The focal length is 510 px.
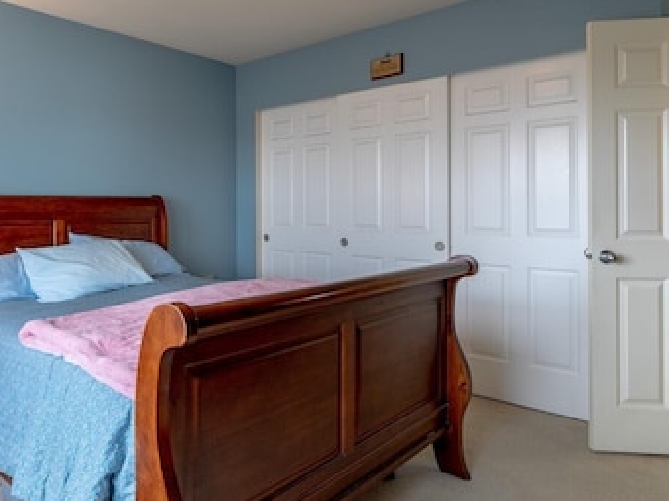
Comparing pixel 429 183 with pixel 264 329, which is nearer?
pixel 264 329

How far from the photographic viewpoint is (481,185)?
135 inches

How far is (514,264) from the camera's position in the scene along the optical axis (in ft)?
11.1

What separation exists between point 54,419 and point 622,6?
325cm

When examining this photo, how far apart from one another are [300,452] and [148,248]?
6.91ft

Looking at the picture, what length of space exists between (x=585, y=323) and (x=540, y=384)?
0.45 m

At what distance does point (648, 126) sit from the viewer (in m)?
2.76

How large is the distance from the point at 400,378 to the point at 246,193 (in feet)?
8.80

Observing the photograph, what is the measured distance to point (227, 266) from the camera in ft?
14.5

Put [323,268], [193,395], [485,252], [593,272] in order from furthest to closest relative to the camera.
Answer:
[323,268]
[485,252]
[593,272]
[193,395]

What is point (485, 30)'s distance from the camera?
326 cm

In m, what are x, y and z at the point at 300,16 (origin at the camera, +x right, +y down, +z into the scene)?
(-0.25, -1.57, 3.30)

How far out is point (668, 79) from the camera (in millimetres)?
2743

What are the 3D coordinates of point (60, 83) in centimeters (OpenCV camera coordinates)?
(-181, -110, 295)

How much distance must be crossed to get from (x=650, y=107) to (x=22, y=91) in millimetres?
3396

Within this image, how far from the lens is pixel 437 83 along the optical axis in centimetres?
344

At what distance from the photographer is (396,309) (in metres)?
2.10

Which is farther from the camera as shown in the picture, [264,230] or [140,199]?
[264,230]

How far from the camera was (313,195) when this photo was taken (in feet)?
13.4

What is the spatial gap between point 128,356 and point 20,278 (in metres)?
1.46

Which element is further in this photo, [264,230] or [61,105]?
[264,230]

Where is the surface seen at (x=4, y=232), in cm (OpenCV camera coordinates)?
(-195, -9, 265)

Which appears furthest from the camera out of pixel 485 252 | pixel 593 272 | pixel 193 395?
pixel 485 252
